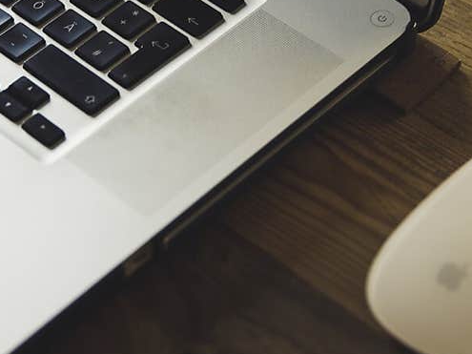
Calculate the distance from the black key at (x=71, y=79) to the spot at (x=223, y=252). Answer: 91 mm
What's the range from the camera to the black key at (x=71, y=79)? Answer: 706 mm
So how far away from us is the spot at (x=192, y=346) in this picture? Answer: 668 mm
Distance, the spot at (x=109, y=185) to the spot at (x=90, y=261)? Answer: 35 mm
How far away from the viewer does the spot at (x=90, y=261) sit? Answer: 654 mm
What's the range from the camera to the spot at (x=223, y=252)? Answer: 698 mm
Estimate how far from the lens the spot at (x=109, y=185) is. Answer: 675 mm
